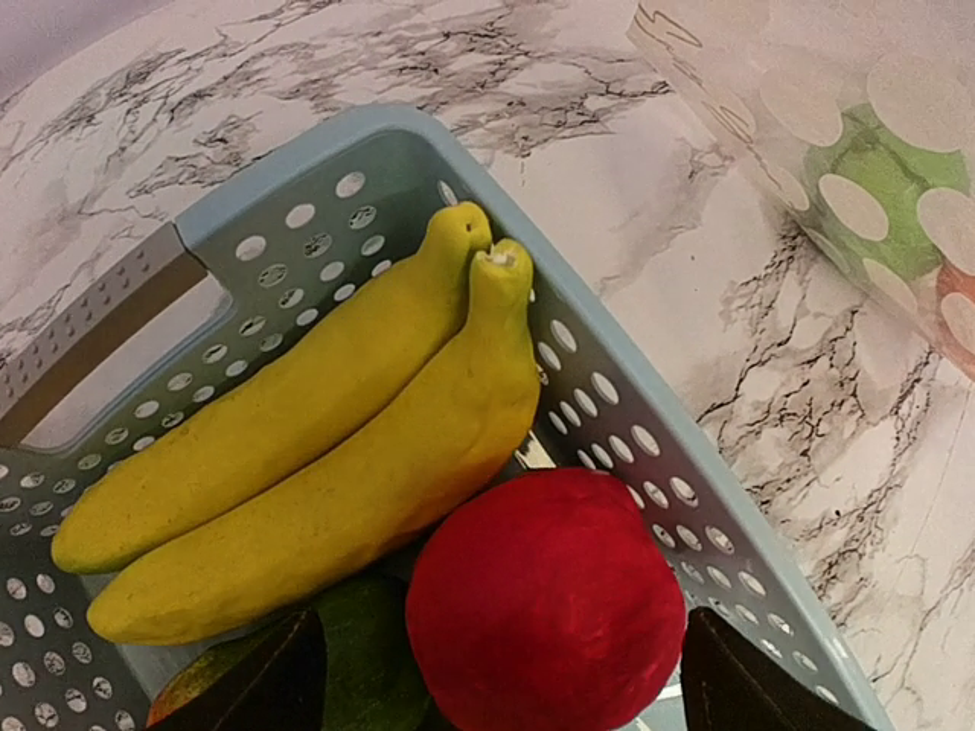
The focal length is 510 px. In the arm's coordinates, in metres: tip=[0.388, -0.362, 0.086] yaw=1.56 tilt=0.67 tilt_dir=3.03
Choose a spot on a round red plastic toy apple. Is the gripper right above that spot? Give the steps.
Round red plastic toy apple: at (546, 617)
Spot straight below the gripper: (499, 633)
Error right in the image ≈ 0.010 m
Error up in the image ≈ 0.003 m
Image right, in the arm's axes = (cos(yaw), sin(yaw)) = (cos(1.56), sin(1.56)) = (0.011, 1.000)
Image up, in the arm's axes = (-sin(yaw), cos(yaw)) = (-1.000, 0.011)
Move = error right × image right + error up × image up = 0.010 × (0.011, 1.000) + 0.003 × (-1.000, 0.011) = (-0.003, 0.010) m
Goal = tip + move = (0.388, -0.362) + (-0.003, 0.010) = (0.385, -0.352) m
Length of the move = √((-0.003)² + 0.010²) = 0.010 m
Lined up (within 0.02 m)? 0.010 < 0.02, so yes
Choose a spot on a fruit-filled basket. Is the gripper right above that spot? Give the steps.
Fruit-filled basket: at (320, 217)
Spot straight below the gripper: (499, 633)
Error right in the image ≈ -0.044 m
Error up in the image ≈ 0.099 m
Image right, in the arm's axes = (cos(yaw), sin(yaw)) = (cos(1.56), sin(1.56)) = (0.011, 1.000)
Image up, in the arm's axes = (-sin(yaw), cos(yaw)) = (-1.000, 0.011)
Move = error right × image right + error up × image up = -0.044 × (0.011, 1.000) + 0.099 × (-1.000, 0.011) = (-0.099, -0.043) m
Goal = tip + move = (0.388, -0.362) + (-0.099, -0.043) = (0.289, -0.405) m
Length of the move = √((-0.099)² + (-0.043)²) = 0.108 m
Lined up (within 0.02 m)? 0.108 ≥ 0.02, so no
